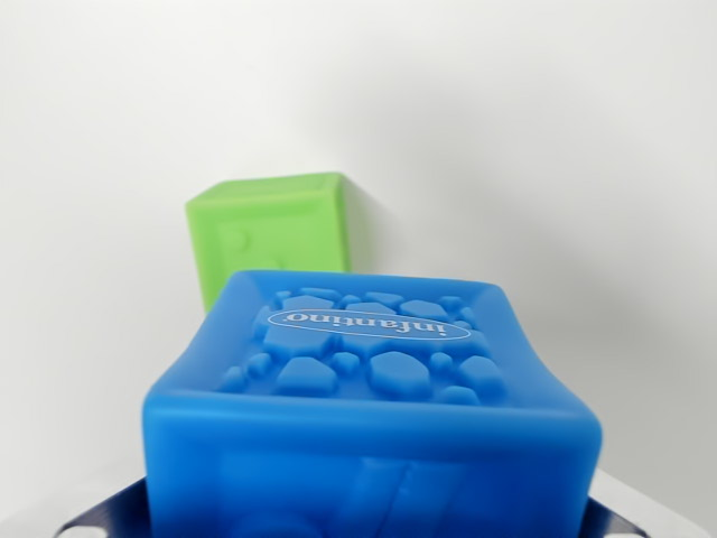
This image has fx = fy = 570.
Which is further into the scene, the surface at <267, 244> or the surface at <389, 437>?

The surface at <267, 244>, I'd say.

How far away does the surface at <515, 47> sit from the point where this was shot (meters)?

About 0.239 m.

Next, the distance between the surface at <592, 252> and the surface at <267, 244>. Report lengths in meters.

I get 0.151 m.

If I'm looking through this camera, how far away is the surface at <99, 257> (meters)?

Somewhere near 0.261 m.

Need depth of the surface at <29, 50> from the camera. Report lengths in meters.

Around 0.236 m.

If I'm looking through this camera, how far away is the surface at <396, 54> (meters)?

Around 0.239 m.

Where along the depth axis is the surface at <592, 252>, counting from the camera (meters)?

I'd say 0.263 m.

